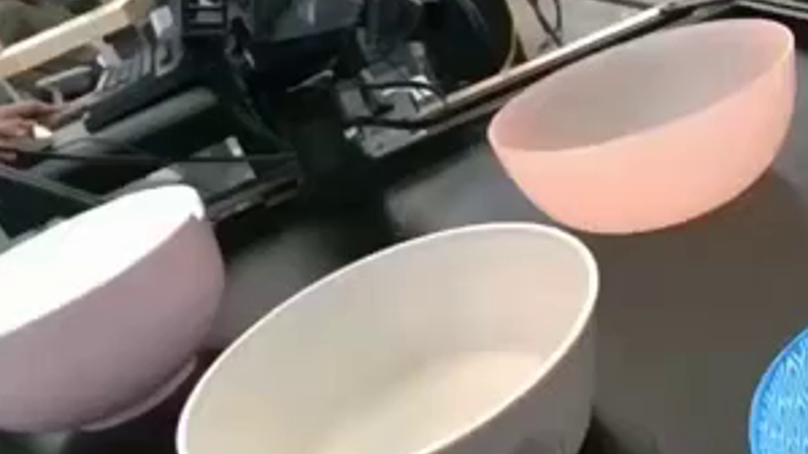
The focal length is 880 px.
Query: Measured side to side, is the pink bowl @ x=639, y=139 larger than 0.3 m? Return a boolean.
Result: false
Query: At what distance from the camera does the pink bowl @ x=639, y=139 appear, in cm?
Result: around 44.3 cm
